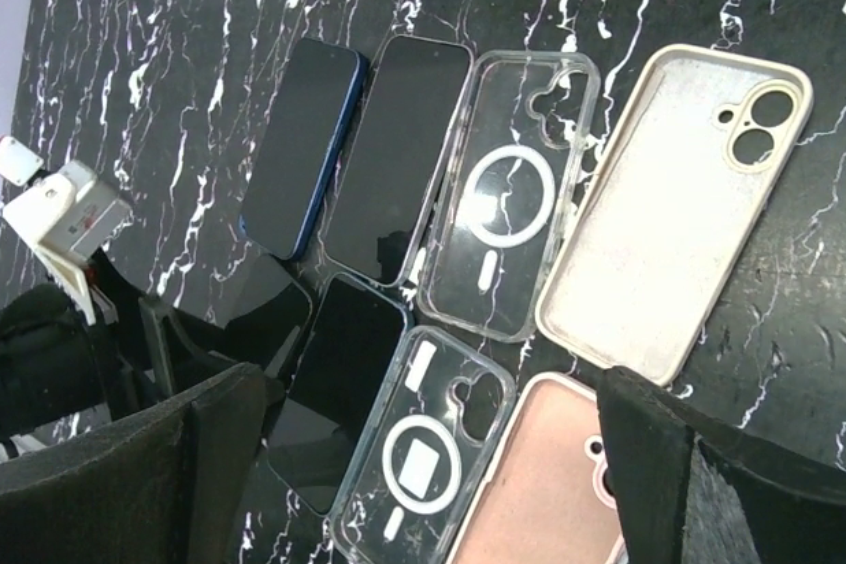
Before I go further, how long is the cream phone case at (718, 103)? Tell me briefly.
Judging from the image, the cream phone case at (718, 103) is about 0.155 metres long.

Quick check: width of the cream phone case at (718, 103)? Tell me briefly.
The real width of the cream phone case at (718, 103) is roughly 0.078 metres.

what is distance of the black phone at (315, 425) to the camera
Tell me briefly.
Seen from the camera, the black phone at (315, 425) lies at a depth of 0.387 metres.

